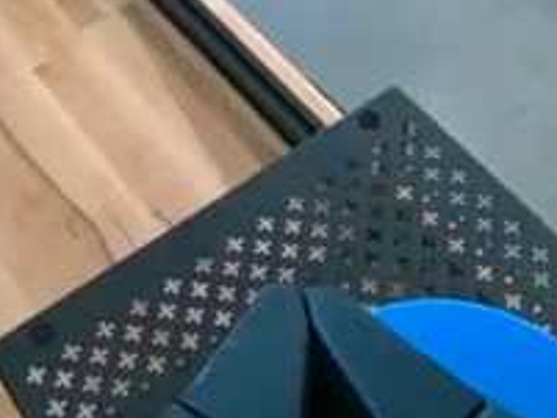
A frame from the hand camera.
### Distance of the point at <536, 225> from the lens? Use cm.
The point at <536, 225> sits about 37.8 centimeters away.

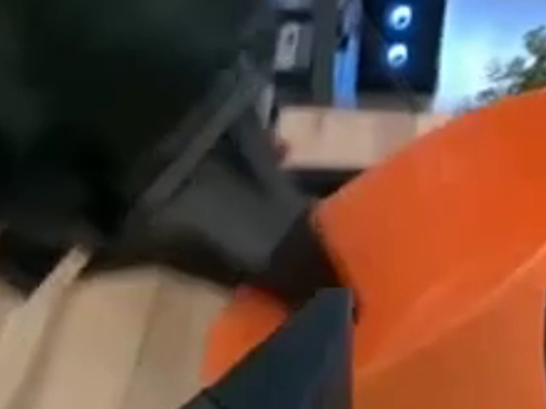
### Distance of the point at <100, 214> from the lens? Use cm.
The point at <100, 214> sits about 22.3 centimeters away.

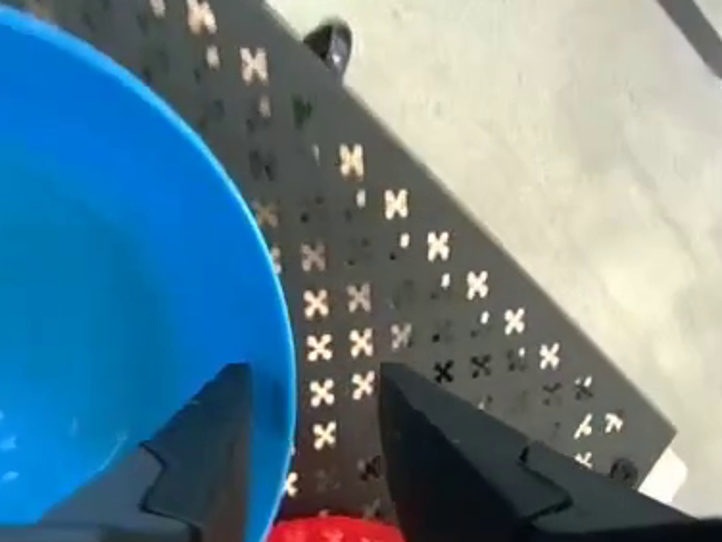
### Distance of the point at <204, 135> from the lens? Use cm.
The point at <204, 135> sits about 13.7 centimeters away.

